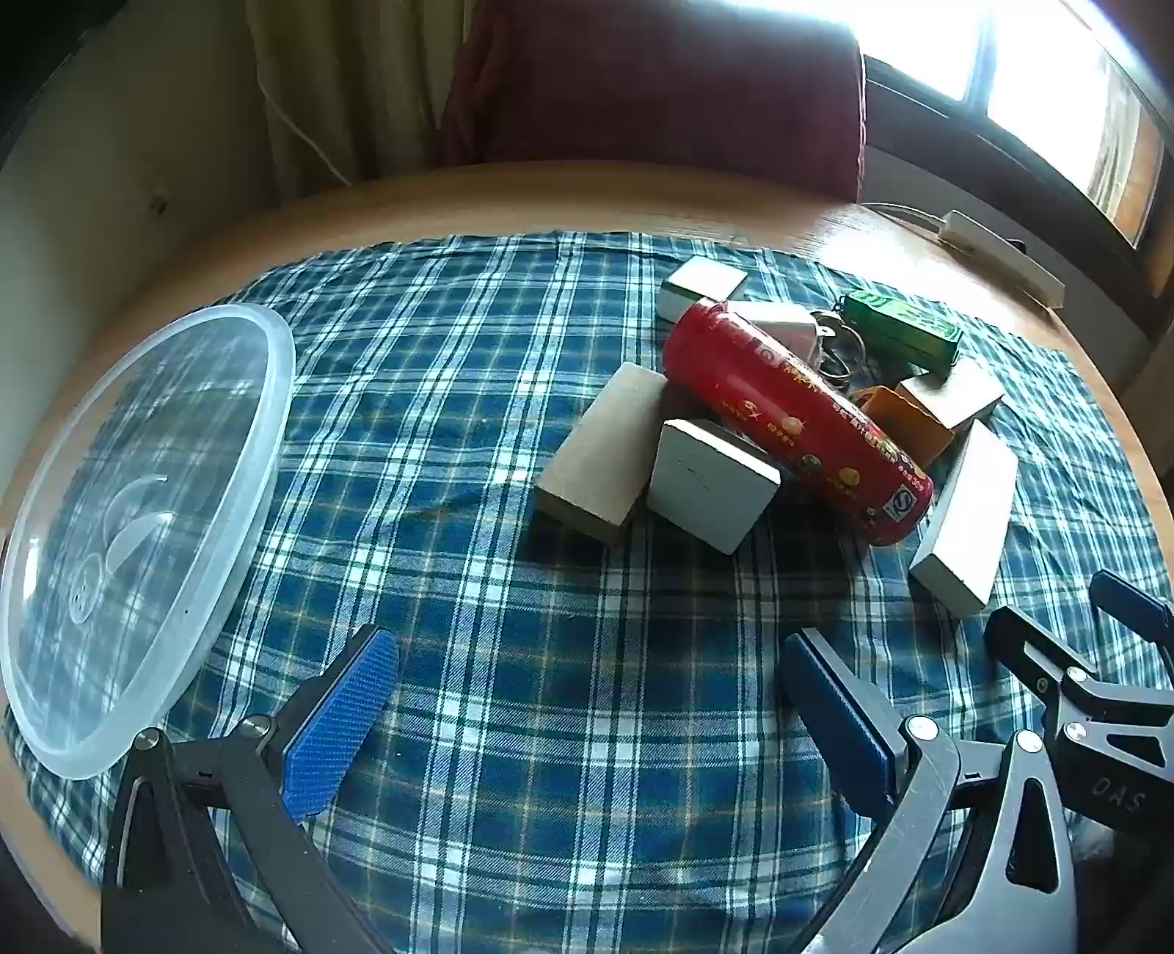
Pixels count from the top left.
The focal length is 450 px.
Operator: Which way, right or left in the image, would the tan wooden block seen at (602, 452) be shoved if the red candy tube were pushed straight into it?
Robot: left
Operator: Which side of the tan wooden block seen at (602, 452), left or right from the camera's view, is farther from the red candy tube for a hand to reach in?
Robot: left
